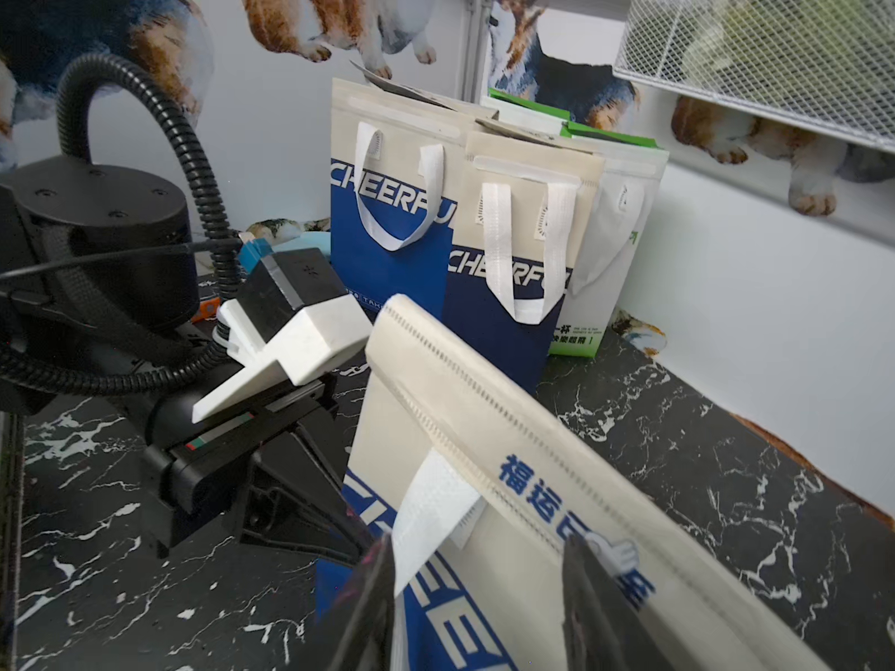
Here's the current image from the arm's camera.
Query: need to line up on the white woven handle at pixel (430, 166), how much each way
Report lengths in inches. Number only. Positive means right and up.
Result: [-2.3, 2.5]
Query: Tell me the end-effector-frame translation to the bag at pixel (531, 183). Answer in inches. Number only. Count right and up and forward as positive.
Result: [1.6, 2.3, 10.9]
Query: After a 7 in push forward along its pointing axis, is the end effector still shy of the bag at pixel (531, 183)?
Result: Yes
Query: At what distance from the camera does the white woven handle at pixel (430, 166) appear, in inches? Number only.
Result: 16.1
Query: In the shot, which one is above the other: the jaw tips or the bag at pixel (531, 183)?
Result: The bag at pixel (531, 183)
